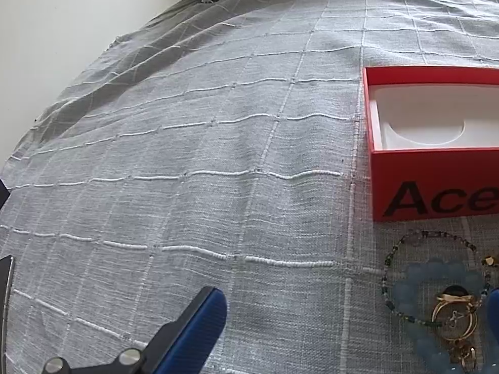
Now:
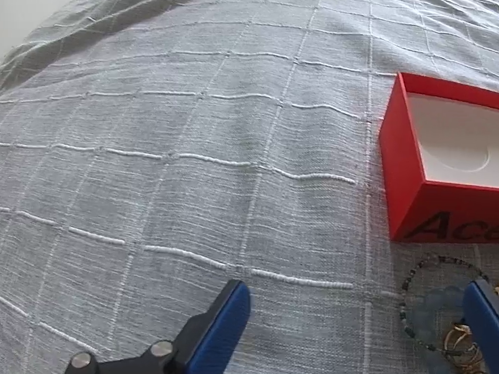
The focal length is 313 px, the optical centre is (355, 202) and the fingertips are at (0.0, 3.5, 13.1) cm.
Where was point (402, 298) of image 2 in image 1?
[384, 274]
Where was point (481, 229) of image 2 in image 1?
[460, 197]
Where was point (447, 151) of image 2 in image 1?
[418, 129]
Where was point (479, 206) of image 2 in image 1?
[448, 172]
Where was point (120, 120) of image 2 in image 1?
[145, 153]
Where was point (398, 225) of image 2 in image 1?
[372, 204]
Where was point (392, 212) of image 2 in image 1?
[373, 195]
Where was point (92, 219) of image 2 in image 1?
[122, 233]
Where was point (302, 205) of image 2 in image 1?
[293, 200]
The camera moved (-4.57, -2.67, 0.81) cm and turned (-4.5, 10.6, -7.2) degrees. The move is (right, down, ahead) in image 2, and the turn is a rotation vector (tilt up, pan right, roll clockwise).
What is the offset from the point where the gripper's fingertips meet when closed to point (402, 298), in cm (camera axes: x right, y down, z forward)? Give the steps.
In image 1: (384, 274)
Lens distortion: small
Without the rotation = (384, 274) rotated by (4.5, -10.6, 7.2) degrees = (318, 248)
Shift in x = 318 − 402 = -84 px
Pixels from centre = 318 − 355 = -37 px
Depth = (focal length × move right − pixels from centre × move ahead) ÷ shift = (313 × (-4.57) − (-37) × 0.81) ÷ (-84) = (-1430.41 − (-29.97)) ÷ (-84) = -1400.44 ÷ (-84) = 16.7 cm
Right of the camera ≈ 2.6 cm
Down from the camera ≈ 5.4 cm
From the fingertips = (right, down, depth) − fingertips = (2.6, 5.4, 16.7) − (0.0, 3.5, 13.1) = (2.6, 1.9, 3.6) cm
Is that point where the fingertips would close? no
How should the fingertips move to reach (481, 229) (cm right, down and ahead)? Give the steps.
In image 1: (460, 197)
Lens distortion: small
Without the rotation = (460, 197) rotated by (4.5, -10.6, 7.2) degrees = (400, 182)
Shift in x = 400 − 481 = -81 px
Pixels from centre = 400 − 355 = 45 px
Depth = (focal length × move right − pixels from centre × move ahead) ÷ shift = (313 × (-4.57) − 45 × 0.81) ÷ (-81) = (-1430.41 − 36.45) ÷ (-81) = -1466.86 ÷ (-81) = 18.1 cm
Right of the camera ≈ 7.7 cm
Down from the camera ≈ 1.6 cm
From the fingertips = (right, down, depth) − fingertips = (7.7, 1.6, 18.1) − (0.0, 3.5, 13.1) = (7.7, -1.9, 5.0) cm
Is that point where the fingertips would close? no
